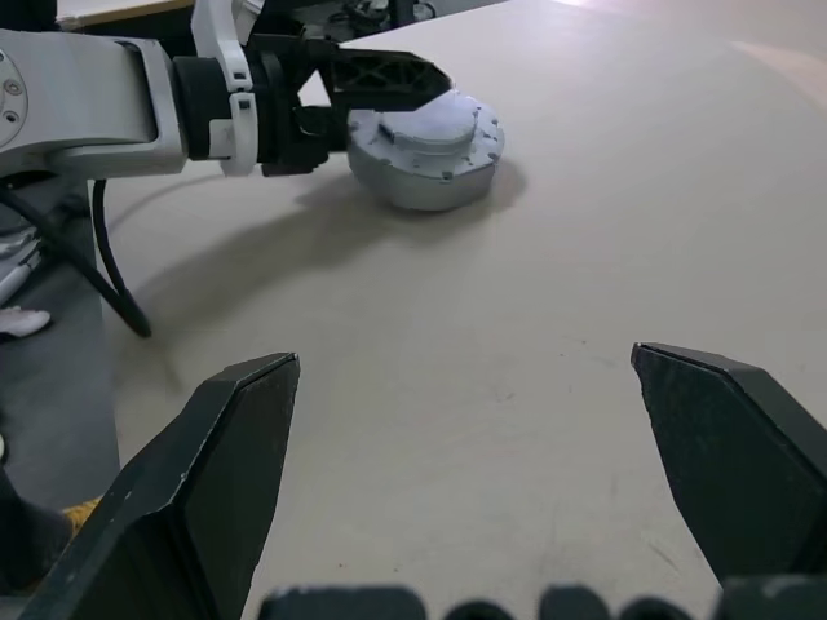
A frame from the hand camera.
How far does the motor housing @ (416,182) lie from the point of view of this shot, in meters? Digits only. 0.272
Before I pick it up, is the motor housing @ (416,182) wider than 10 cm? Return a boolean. false
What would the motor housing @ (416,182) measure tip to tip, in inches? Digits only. 3.5
